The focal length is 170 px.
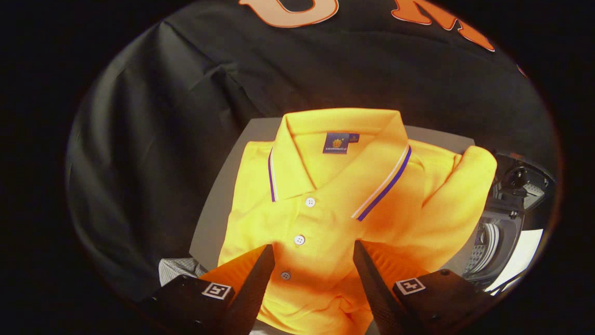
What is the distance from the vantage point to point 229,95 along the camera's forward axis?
28.10 inches

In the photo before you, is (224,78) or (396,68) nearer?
(396,68)

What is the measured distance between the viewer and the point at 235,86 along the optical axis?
0.71 metres

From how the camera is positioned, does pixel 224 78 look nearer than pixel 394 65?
No

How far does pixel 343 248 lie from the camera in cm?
12.5

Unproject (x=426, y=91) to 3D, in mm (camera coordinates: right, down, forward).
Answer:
(518, -378, 465)

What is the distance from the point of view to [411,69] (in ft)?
1.35

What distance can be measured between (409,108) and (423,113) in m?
0.08

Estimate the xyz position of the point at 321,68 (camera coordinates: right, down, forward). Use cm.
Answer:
(8.9, -47.5, 57.5)

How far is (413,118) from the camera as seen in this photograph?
619 millimetres

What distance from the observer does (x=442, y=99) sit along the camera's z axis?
0.45 m

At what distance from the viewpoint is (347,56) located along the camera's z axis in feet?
1.58

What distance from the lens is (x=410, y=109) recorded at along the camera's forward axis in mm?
585

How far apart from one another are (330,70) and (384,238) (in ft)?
2.30

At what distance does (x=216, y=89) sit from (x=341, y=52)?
56.6 cm

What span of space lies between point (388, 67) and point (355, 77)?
153mm
